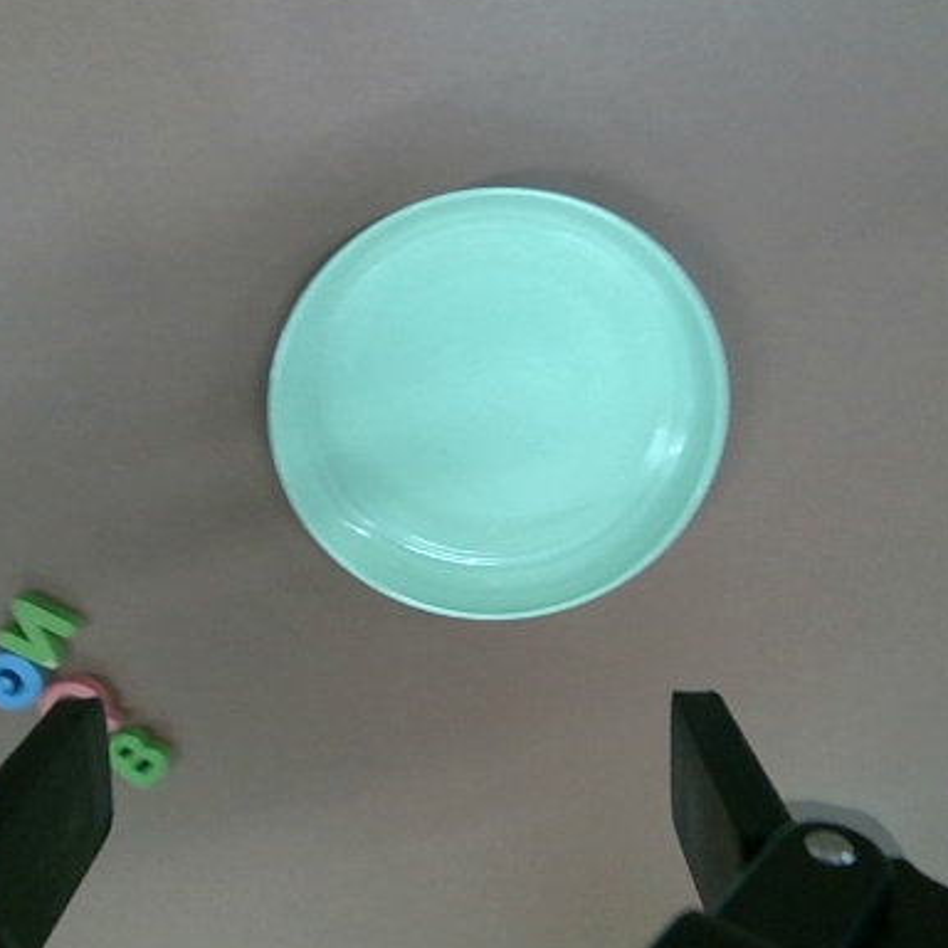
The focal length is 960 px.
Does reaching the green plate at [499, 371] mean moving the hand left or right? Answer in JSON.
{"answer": "right"}

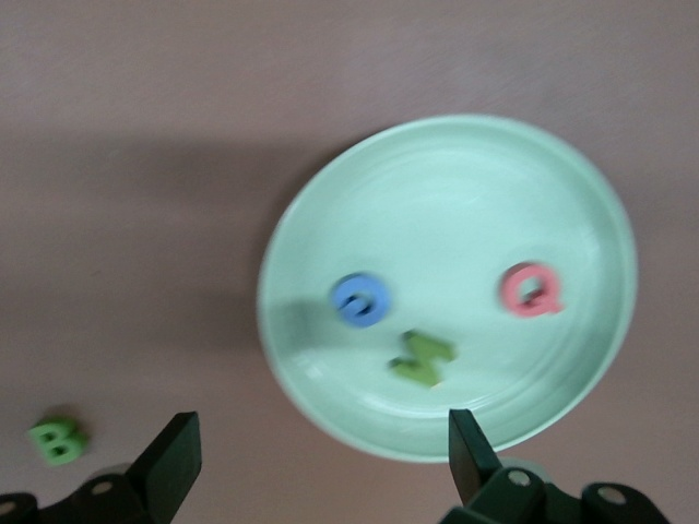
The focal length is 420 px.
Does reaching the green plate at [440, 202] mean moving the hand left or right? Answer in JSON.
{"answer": "right"}

